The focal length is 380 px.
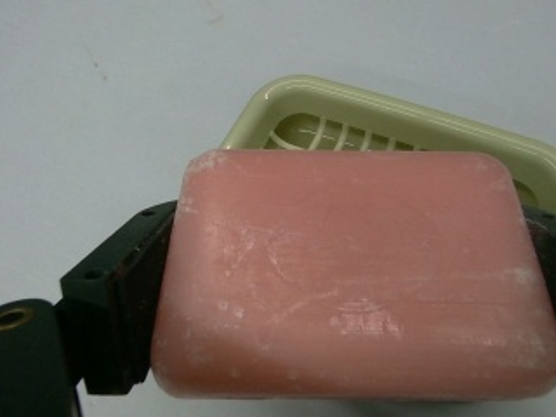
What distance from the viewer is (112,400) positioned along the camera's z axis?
0.472 ft

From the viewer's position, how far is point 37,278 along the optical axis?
0.172m

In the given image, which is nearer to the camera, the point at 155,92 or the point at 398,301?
the point at 398,301

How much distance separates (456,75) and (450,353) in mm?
155

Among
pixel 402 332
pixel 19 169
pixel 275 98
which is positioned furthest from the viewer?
pixel 19 169

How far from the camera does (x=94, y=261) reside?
7.1 cm

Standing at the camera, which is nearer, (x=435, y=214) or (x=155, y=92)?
(x=435, y=214)

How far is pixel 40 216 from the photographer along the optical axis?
0.186 metres

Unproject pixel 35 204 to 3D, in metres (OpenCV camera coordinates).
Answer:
(-0.115, -0.002, 0.190)

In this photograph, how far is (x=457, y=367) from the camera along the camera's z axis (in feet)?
0.201

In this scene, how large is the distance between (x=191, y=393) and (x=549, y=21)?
8.95 inches

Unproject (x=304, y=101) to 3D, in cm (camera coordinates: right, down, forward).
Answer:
(1.1, -4.3, 15.1)

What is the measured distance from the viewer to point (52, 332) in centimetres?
6.1

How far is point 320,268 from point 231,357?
0.072 ft

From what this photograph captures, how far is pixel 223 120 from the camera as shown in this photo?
0.624 feet

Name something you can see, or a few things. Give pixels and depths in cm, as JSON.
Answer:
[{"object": "cream soap dish", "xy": [551, 171], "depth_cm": 11.5}]

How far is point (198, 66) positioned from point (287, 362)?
183mm

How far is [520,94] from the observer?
16.4 cm
